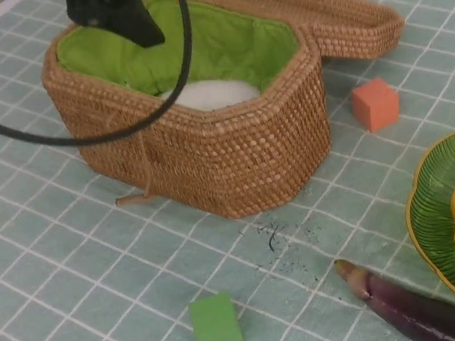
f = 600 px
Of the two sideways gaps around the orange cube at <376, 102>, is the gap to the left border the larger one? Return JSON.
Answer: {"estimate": "yes"}
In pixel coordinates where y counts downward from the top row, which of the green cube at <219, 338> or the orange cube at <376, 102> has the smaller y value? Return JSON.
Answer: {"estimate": "the orange cube"}
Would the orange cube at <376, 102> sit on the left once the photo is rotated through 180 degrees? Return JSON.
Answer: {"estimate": "yes"}
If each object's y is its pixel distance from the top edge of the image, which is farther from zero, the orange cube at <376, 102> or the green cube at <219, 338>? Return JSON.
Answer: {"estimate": "the green cube"}
